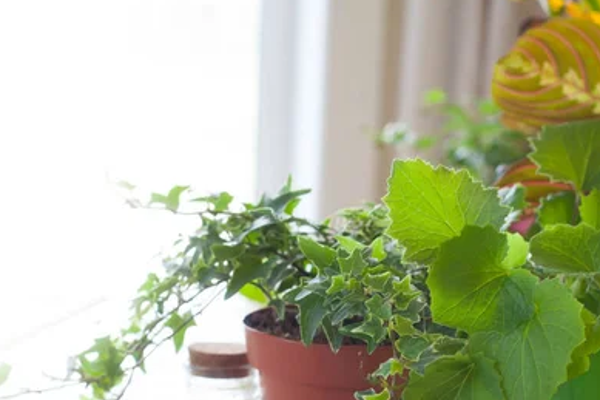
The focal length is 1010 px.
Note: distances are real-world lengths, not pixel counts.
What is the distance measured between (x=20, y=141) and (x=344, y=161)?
664 millimetres

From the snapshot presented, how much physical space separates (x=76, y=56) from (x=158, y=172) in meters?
0.22

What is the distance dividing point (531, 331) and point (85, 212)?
763mm

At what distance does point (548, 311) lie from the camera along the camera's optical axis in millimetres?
488

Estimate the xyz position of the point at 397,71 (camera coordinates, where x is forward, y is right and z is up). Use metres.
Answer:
(1.88, 0.18, 0.24)

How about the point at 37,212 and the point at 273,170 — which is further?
the point at 273,170

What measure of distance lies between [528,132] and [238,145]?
2.30 ft

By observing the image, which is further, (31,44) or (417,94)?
(417,94)

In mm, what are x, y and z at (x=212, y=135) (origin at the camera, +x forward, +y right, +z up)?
(1449, -125, 92)

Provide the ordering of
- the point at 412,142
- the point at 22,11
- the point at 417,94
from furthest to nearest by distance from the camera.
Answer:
the point at 417,94 > the point at 412,142 > the point at 22,11

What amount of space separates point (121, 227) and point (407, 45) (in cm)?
77

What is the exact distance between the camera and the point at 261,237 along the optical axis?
64 centimetres

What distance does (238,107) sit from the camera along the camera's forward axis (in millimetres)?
1538

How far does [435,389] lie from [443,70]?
148 centimetres

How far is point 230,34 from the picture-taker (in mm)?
1476

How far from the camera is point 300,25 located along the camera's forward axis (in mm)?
1568

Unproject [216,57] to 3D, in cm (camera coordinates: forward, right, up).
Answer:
(144, -12, 20)

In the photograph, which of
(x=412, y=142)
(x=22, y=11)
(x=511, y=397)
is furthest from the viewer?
(x=412, y=142)

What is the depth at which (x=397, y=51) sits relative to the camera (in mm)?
1892

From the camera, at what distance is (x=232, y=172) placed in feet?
5.01

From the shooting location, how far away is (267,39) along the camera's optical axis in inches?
61.1

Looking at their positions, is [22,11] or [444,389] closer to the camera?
[444,389]

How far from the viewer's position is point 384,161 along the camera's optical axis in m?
1.83
